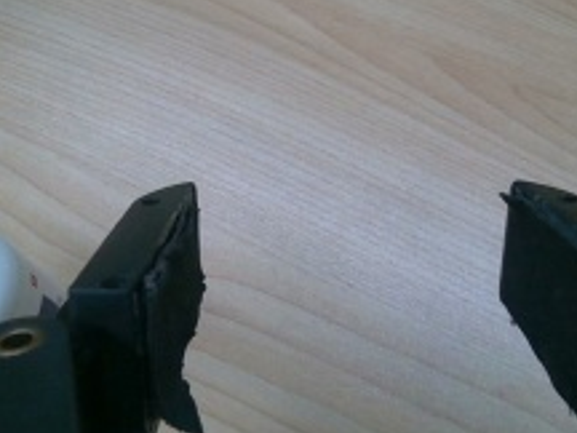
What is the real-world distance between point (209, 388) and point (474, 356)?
0.243ft

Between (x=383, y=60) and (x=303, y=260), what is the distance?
0.084 meters

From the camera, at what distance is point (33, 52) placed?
0.221 m

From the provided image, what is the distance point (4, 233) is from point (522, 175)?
169 mm

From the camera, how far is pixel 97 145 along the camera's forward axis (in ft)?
0.659

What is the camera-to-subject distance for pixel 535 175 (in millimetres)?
188

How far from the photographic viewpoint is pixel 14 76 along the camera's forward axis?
8.52 inches

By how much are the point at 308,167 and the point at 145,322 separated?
5.05 inches

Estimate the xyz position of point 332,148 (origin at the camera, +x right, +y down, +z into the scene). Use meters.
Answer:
(0.015, -0.023, 0.196)

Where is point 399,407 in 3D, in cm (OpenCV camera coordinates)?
(3.0, 5.1, 15.9)

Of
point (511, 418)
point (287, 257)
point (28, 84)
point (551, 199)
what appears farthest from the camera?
point (28, 84)

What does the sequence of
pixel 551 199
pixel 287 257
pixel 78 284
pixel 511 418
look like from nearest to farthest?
1. pixel 78 284
2. pixel 551 199
3. pixel 511 418
4. pixel 287 257

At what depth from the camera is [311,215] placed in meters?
0.185

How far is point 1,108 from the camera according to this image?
0.210 meters

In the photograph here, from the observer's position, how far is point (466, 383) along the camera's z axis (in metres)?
0.161

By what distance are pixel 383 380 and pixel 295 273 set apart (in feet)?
0.131

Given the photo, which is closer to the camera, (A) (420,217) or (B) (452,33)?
(A) (420,217)

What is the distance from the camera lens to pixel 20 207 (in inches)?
7.54

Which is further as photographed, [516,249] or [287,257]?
[287,257]

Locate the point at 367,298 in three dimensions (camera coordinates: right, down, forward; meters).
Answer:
(0.023, 0.024, 0.173)

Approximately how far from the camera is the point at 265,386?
16.3 cm

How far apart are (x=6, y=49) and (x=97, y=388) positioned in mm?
193

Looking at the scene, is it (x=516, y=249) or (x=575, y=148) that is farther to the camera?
(x=575, y=148)
